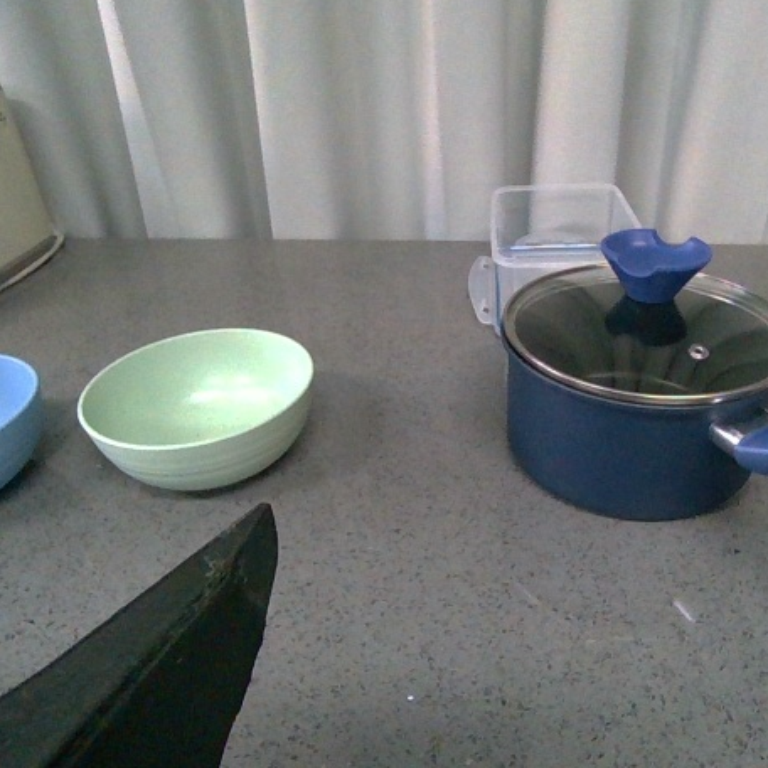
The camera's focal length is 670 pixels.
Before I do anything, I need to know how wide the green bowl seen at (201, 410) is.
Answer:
roughly 13.0 cm
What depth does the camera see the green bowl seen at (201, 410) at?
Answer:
46.1 cm.
